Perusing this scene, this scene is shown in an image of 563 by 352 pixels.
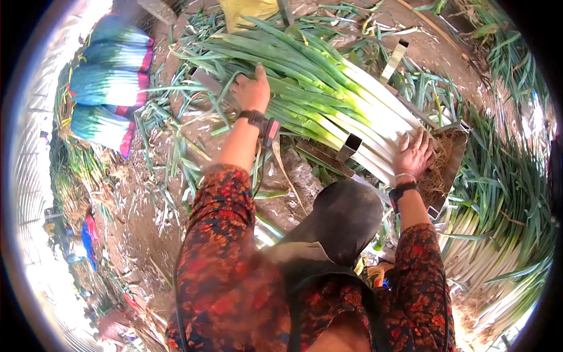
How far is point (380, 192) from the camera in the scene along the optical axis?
0.504m

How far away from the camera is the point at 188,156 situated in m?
0.835

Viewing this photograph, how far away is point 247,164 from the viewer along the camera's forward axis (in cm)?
33.4

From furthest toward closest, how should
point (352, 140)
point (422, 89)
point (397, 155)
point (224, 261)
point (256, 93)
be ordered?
point (422, 89) > point (397, 155) > point (256, 93) > point (352, 140) > point (224, 261)

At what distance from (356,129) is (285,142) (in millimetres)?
370

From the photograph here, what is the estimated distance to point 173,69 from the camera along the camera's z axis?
2.725 ft

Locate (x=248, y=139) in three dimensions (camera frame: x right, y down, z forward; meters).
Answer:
(-0.078, -0.079, 0.338)

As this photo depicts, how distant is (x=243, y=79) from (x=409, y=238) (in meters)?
0.504

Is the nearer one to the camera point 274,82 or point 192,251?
point 192,251

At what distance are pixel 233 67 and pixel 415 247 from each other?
0.641 meters

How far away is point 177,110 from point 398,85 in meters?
1.132

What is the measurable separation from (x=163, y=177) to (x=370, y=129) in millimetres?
1081

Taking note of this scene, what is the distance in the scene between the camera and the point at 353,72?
40.6 cm

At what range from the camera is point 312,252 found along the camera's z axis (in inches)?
11.81

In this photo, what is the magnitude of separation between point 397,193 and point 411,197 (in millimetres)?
65

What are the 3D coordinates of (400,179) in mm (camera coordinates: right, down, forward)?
(280, -4, 389)

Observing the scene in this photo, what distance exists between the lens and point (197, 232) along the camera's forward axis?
0.207m

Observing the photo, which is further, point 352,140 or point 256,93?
point 256,93

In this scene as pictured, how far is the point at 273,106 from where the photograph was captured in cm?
44.3

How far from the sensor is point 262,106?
0.371 meters

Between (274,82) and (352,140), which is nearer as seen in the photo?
(352,140)

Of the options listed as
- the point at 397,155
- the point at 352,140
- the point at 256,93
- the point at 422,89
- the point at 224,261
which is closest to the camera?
the point at 224,261

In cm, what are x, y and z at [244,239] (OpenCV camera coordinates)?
(-5.9, 7.9, 23.1)
